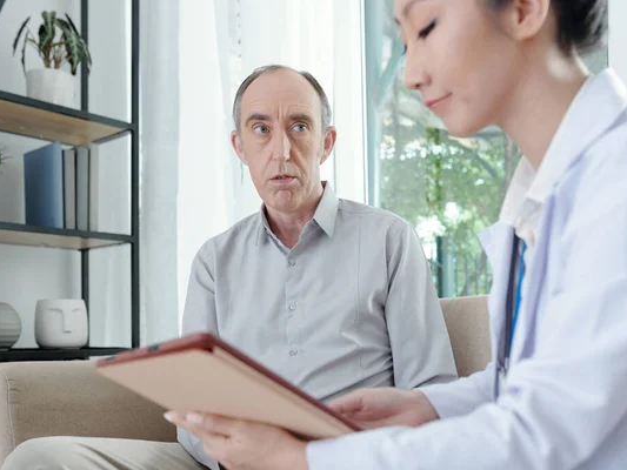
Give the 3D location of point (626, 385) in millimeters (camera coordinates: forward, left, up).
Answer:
(613, -240, -116)

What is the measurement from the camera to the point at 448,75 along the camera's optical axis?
767mm

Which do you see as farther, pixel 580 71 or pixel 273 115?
pixel 273 115

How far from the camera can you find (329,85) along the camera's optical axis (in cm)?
268

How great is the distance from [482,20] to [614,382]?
1.15 feet

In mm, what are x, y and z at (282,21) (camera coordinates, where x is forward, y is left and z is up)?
(2707, 104, 725)

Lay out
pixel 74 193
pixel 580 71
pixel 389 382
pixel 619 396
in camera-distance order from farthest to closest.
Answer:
pixel 74 193 > pixel 389 382 > pixel 580 71 > pixel 619 396

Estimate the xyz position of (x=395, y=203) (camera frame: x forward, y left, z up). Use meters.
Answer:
(2.69, -0.28, 0.11)

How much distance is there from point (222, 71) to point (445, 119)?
83.9 inches

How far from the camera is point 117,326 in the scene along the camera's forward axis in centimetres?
303

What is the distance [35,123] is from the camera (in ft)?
8.80

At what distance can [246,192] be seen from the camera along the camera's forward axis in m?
2.74

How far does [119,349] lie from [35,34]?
47.3 inches

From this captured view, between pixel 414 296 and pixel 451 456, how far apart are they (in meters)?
1.05

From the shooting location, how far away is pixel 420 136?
2675 mm

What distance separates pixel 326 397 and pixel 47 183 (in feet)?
4.64

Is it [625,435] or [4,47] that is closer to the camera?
[625,435]

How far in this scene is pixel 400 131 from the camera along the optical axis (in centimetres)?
270

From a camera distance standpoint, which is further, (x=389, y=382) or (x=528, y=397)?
(x=389, y=382)

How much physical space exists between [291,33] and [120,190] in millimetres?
914

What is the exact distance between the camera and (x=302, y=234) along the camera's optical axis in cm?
178

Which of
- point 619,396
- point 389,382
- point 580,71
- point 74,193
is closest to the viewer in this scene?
point 619,396

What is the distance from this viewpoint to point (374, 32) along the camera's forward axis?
9.02ft
